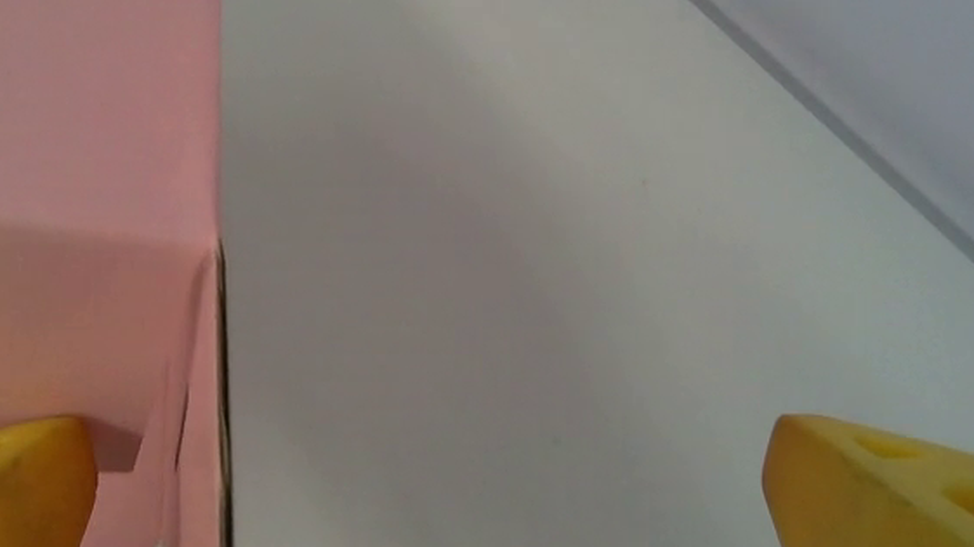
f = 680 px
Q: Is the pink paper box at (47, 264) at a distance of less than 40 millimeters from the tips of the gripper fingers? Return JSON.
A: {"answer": false}
